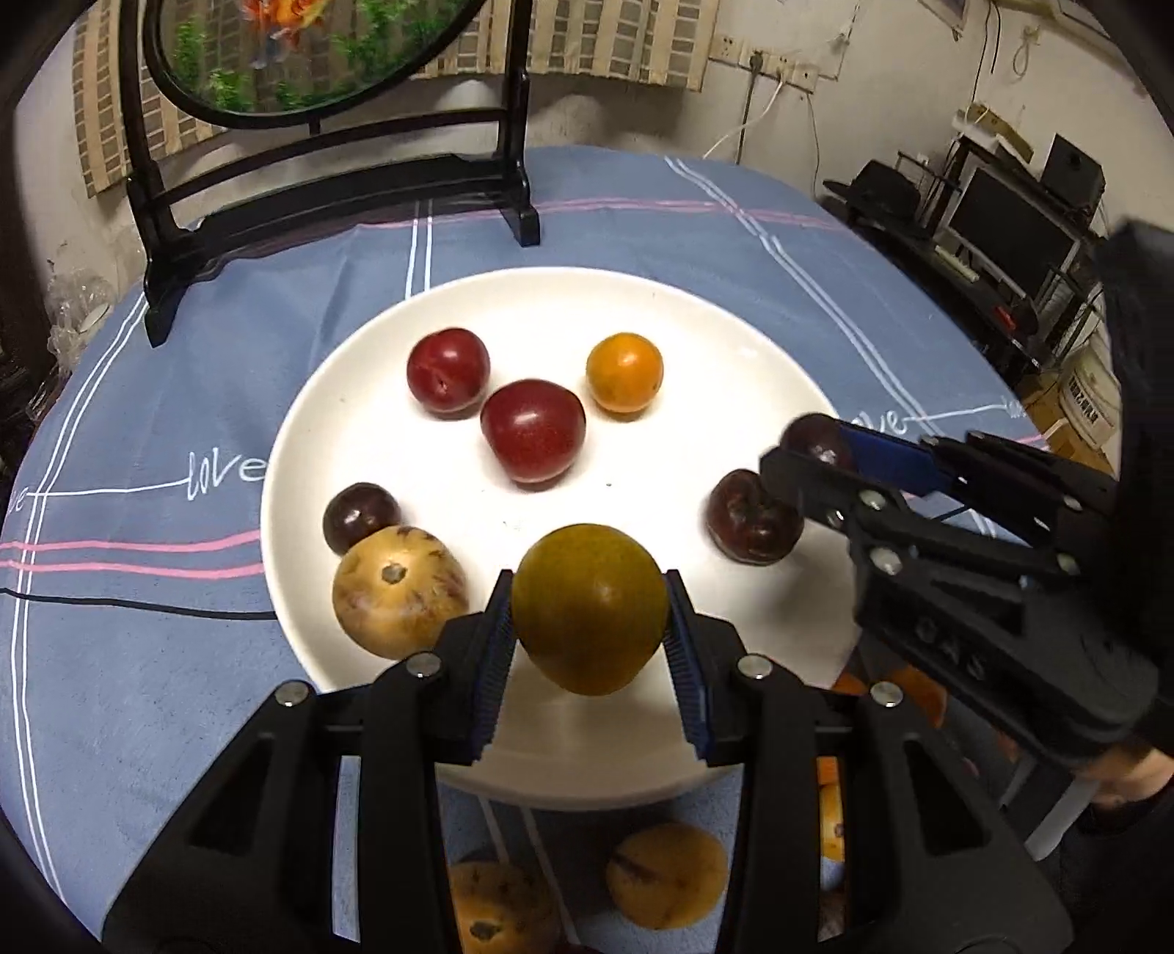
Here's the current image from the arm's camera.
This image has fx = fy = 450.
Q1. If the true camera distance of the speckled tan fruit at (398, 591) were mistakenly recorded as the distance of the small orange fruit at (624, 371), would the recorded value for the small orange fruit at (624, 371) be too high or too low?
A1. Too low.

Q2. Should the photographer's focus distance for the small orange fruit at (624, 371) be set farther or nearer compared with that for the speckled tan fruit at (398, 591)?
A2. Farther.

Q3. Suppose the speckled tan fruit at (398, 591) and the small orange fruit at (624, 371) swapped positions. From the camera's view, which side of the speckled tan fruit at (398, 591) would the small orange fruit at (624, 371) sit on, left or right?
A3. Left.

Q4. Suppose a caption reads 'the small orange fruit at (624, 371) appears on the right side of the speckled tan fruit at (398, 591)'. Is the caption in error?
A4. No.

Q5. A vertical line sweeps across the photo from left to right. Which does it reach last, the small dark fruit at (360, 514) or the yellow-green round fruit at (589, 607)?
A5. The yellow-green round fruit.

